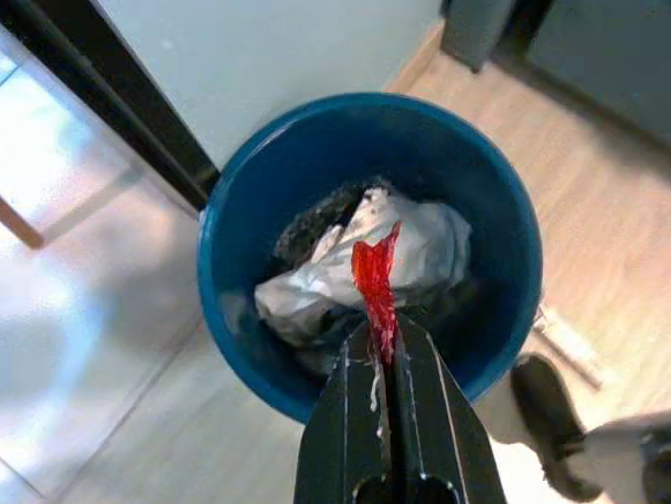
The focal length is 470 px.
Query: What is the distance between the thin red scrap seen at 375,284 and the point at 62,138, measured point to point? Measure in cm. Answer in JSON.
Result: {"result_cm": 86.5}
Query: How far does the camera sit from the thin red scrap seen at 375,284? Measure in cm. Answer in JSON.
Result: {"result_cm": 9.7}
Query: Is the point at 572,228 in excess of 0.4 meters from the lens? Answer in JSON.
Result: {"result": true}
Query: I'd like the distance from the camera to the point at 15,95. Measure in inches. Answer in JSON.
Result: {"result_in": 32.5}
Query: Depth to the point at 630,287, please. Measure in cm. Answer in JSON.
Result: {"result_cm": 65.2}
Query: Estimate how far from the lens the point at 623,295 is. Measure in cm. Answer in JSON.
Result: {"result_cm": 65.0}
